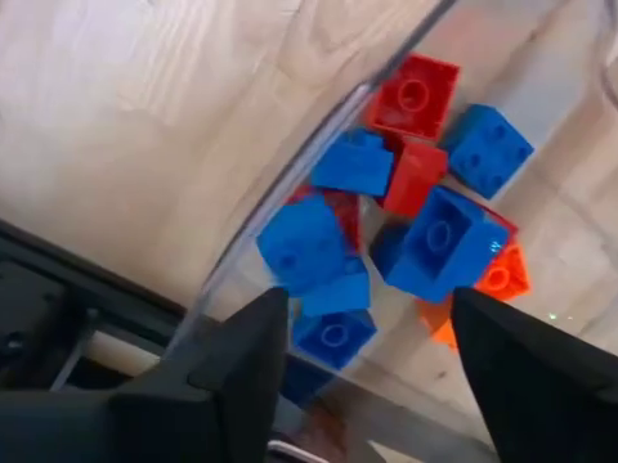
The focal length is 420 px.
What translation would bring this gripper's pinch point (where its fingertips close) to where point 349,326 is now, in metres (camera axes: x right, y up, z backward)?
(0.005, -0.027, -0.097)

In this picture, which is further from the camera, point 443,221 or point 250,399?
point 443,221

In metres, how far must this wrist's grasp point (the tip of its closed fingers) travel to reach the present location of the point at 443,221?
0.077

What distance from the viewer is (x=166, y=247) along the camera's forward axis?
21.3cm

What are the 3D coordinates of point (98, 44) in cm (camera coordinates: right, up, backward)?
(-8.6, 7.7, -17.5)

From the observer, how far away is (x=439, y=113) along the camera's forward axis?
0.577 feet

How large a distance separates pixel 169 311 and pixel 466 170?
16.0cm

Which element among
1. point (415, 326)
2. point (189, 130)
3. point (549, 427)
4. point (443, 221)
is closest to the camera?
point (549, 427)

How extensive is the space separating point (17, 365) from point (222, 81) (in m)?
0.138

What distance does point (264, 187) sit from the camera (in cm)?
20.6

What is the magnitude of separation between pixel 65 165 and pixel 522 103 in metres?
0.220

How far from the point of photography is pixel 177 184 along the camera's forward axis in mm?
201

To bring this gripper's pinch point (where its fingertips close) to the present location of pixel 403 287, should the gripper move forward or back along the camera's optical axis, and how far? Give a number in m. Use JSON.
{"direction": "forward", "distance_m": 0.074}

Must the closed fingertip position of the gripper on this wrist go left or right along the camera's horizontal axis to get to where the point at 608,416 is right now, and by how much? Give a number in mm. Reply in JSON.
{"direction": "right", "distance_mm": 23}

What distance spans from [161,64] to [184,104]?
0.060ft

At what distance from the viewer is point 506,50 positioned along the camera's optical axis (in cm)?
19.4

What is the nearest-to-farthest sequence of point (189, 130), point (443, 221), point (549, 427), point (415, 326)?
point (549, 427) → point (443, 221) → point (189, 130) → point (415, 326)

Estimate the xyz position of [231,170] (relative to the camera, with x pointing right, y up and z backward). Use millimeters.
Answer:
(-37, 29, -201)

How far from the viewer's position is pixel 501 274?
8.15 inches

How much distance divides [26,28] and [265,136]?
10.3 cm

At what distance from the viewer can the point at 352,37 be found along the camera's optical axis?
0.184m

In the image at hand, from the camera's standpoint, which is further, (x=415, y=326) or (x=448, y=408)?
(x=448, y=408)

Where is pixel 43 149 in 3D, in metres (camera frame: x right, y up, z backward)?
(-0.117, 0.036, -0.189)

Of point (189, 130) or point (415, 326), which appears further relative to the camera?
point (415, 326)

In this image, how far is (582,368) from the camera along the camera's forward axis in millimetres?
61

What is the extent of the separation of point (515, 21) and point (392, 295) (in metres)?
0.151

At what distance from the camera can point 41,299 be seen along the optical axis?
174 millimetres
